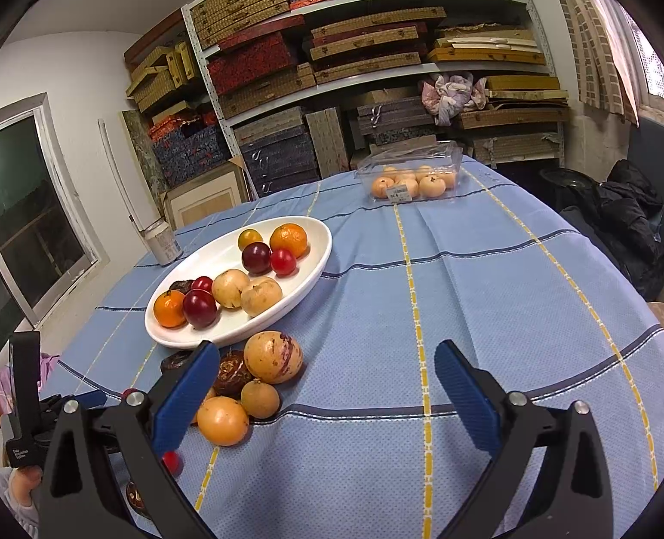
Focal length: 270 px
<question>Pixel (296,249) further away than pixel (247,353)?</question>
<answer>yes</answer>
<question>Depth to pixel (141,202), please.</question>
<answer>133.2 cm</answer>
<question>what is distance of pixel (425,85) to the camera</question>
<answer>104.5 cm</answer>
